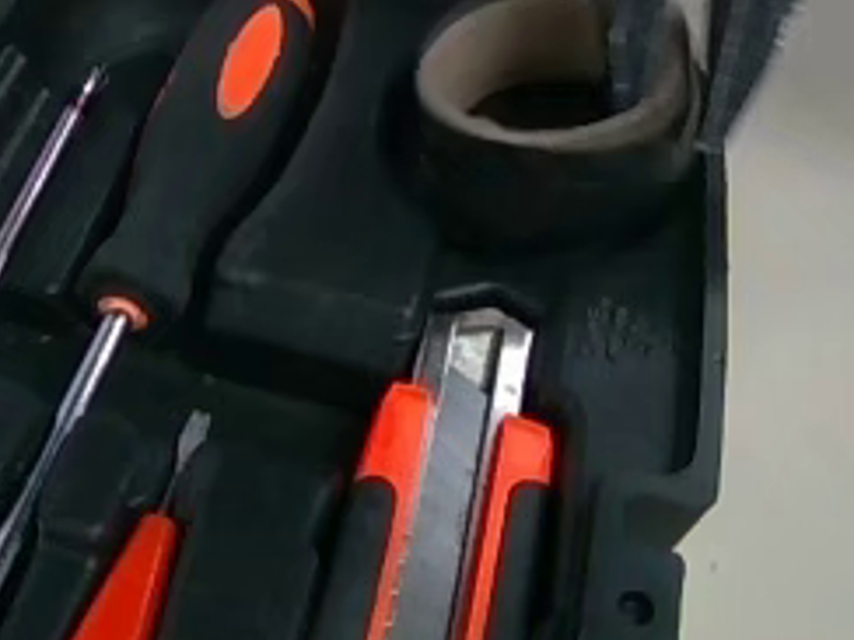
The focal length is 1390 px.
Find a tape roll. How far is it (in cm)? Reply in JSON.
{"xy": [512, 180], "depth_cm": 23.4}
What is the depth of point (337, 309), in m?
0.230
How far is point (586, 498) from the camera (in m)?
0.206
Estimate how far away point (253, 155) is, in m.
0.249
